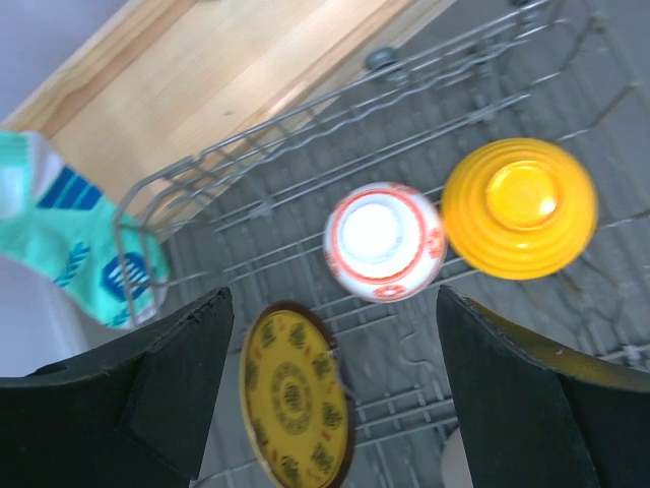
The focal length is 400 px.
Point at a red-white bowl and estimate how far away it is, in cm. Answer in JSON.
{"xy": [384, 246], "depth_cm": 31.9}
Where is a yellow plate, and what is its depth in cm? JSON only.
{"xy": [520, 203], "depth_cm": 30.7}
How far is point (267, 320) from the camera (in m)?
0.315
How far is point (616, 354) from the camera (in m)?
0.321
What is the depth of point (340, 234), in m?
0.337
